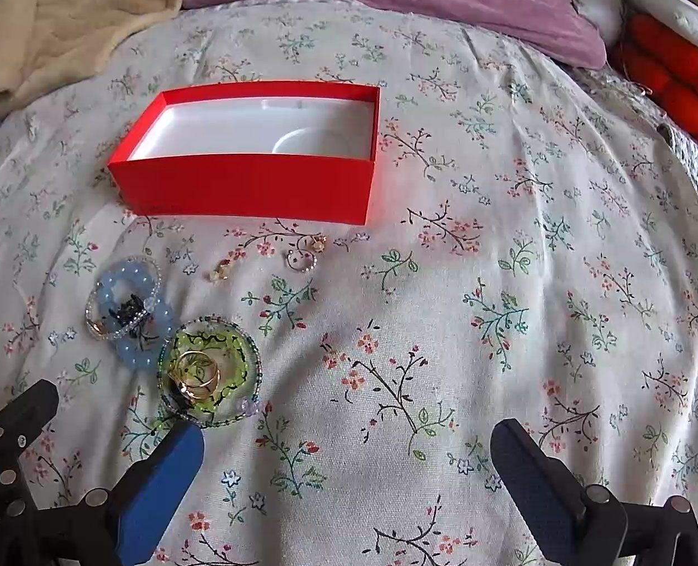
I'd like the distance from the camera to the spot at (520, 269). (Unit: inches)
8.4 inches

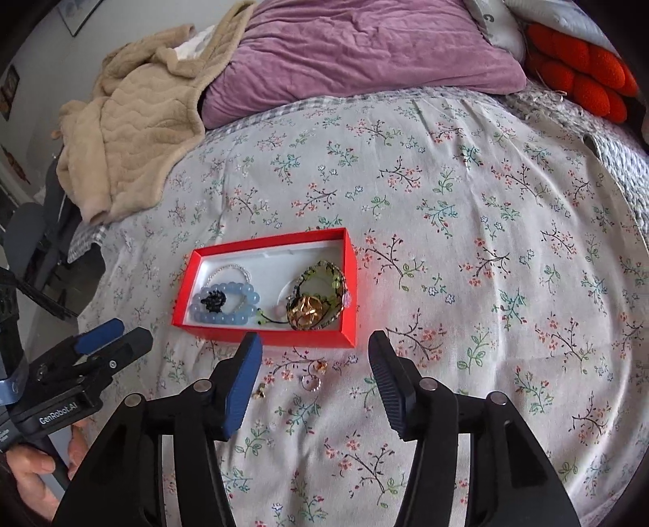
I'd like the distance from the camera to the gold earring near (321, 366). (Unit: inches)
8.6 inches

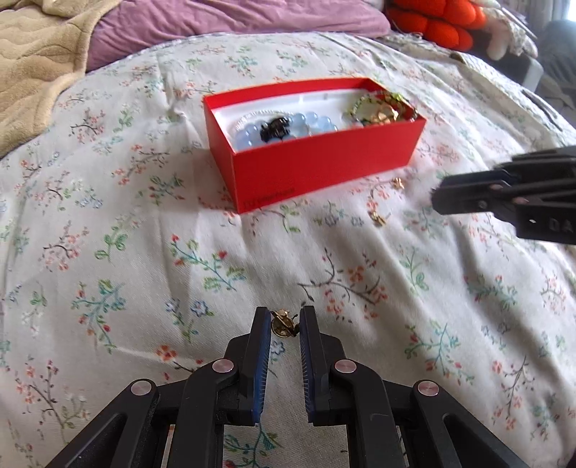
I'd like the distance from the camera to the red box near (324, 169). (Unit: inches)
7.7 inches

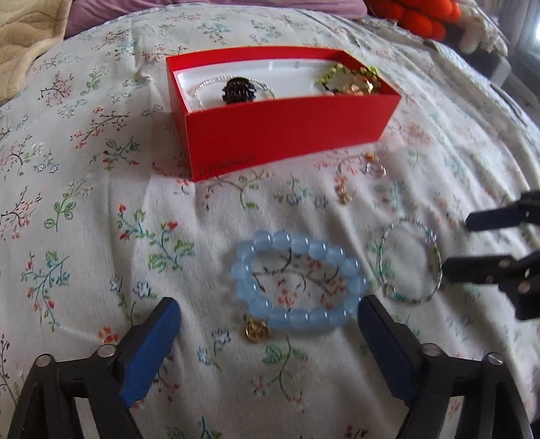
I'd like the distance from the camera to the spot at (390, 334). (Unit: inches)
3.1 inches

